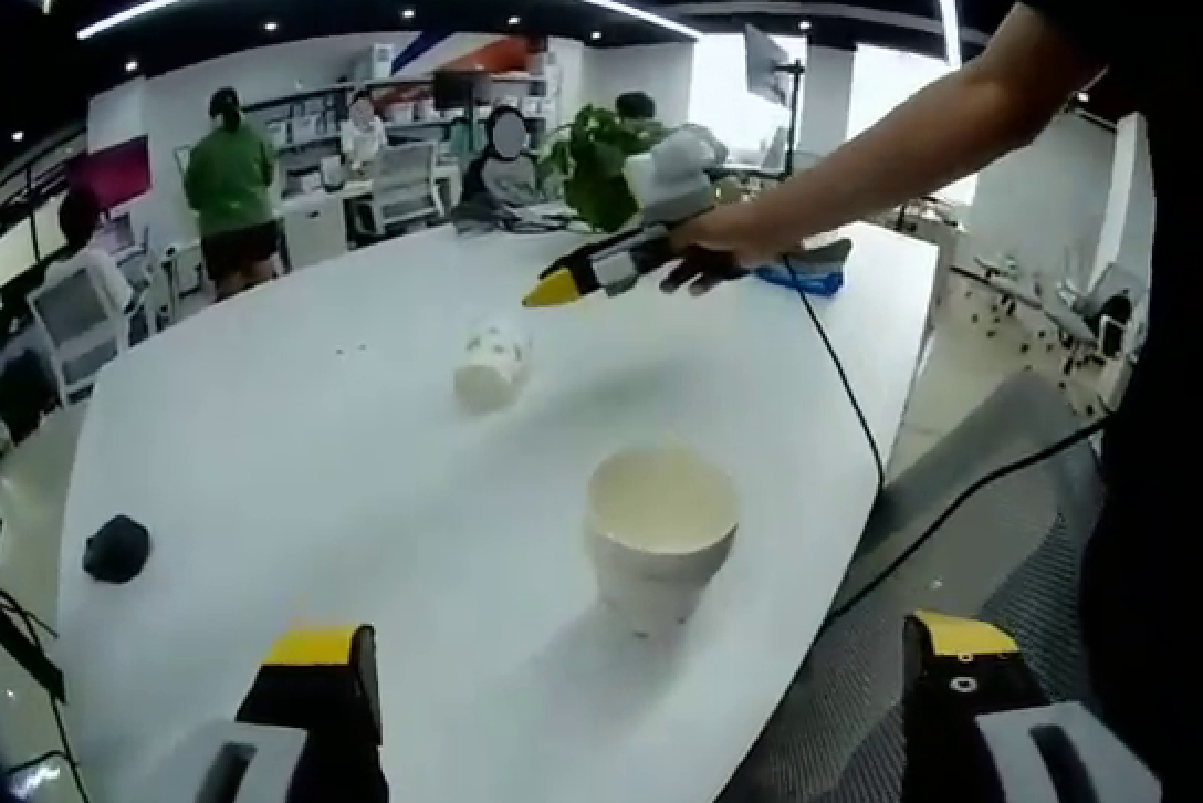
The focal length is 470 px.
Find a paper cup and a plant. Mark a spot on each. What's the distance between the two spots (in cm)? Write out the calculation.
Paper cup: pixel (662, 509), depth: about 21.1 cm
Plant: pixel (589, 155), depth: about 74.4 cm
Offset in the image plane: about 50.6 cm
Depth offset = 74.4 - 21.1 = 53.3 cm
Straight-line distance = sqrt(offset in the image plane^2 + depth offset^2) = sqrt(50.6^2 + 53.3^2) = 73.5 cm
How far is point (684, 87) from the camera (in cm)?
508.0
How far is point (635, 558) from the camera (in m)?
0.194
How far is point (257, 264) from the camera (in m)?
1.683
